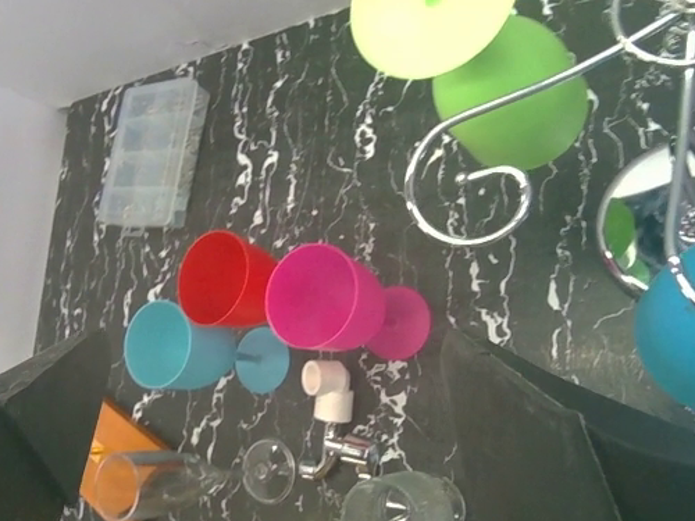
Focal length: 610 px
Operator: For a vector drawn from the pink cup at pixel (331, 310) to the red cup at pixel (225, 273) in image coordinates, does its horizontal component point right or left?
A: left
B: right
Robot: A
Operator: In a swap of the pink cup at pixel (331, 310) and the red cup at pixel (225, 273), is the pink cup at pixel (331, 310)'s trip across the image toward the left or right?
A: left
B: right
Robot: A
